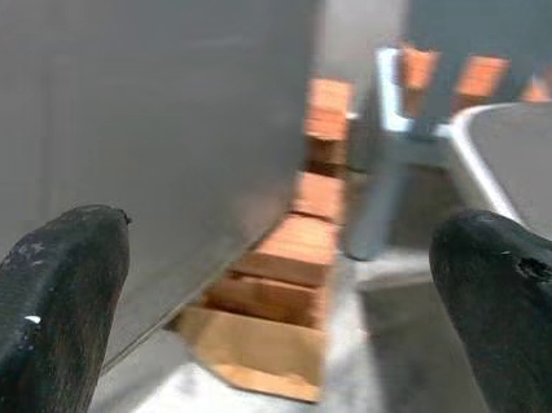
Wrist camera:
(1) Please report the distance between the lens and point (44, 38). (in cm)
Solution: 32.0 cm or so.
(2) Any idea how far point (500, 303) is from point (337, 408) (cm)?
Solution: The distance is about 80.3 cm.
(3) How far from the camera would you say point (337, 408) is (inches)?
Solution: Estimated at 32.4 in.
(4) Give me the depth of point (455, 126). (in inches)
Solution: Point (455, 126) sits about 25.6 in away.
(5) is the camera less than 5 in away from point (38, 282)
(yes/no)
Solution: Yes.
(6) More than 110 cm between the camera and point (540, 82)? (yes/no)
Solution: No.
